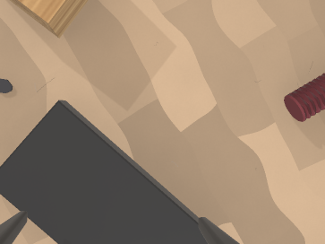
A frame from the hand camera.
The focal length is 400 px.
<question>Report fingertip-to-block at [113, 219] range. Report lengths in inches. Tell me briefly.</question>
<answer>0.7 inches from the fingertips.</answer>
